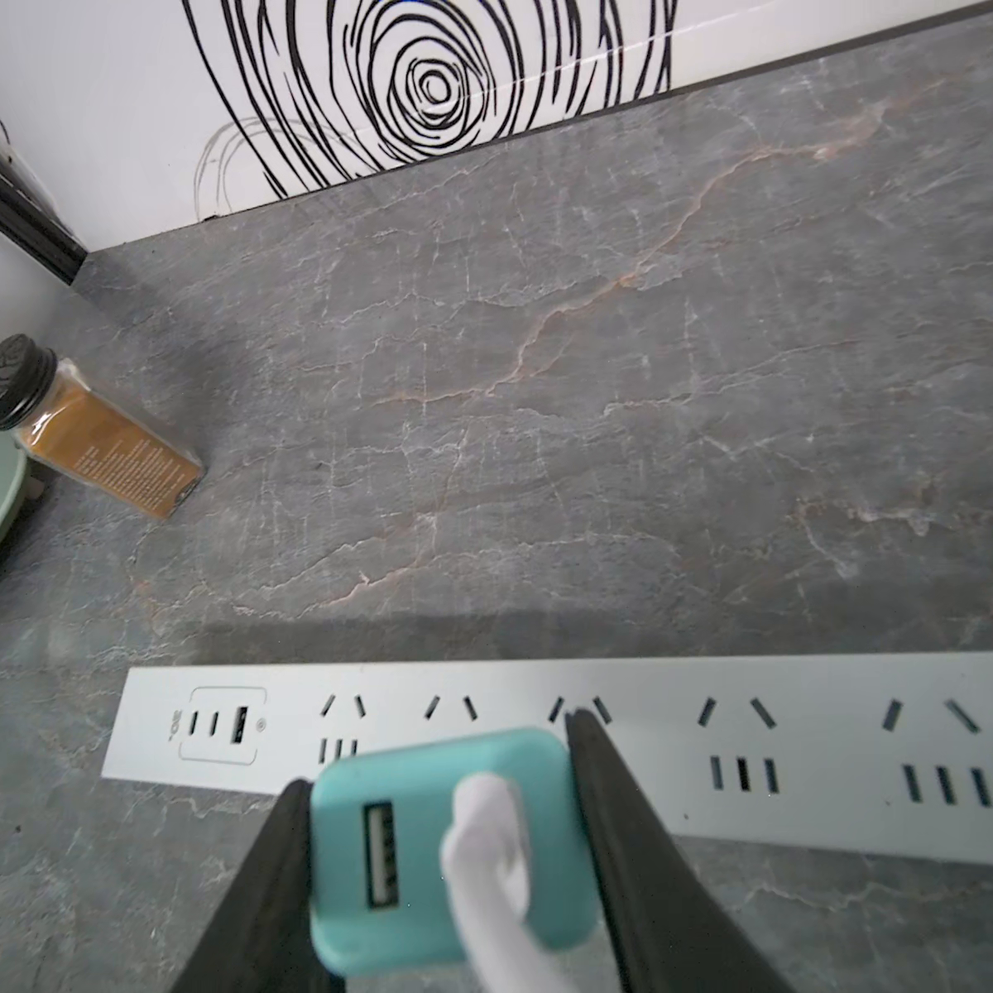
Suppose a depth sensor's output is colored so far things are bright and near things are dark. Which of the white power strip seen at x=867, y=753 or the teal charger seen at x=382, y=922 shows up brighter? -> The white power strip
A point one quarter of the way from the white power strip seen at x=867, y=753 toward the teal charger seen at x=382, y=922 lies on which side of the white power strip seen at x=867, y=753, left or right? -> Left
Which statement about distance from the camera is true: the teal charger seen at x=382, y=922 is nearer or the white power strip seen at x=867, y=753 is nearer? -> The teal charger is nearer
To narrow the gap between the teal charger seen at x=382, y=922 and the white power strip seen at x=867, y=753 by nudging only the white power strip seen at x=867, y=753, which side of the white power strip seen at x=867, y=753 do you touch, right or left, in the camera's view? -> Right
